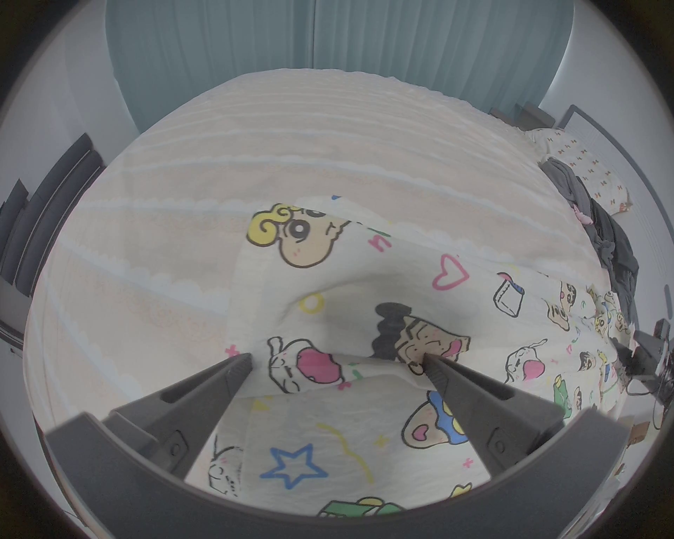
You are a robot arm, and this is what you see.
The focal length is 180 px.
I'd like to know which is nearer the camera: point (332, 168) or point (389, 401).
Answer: point (389, 401)
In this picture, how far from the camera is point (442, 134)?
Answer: approximately 25.3 cm
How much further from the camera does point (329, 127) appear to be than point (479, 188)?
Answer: approximately 3.5 cm
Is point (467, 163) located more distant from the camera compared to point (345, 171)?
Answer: yes
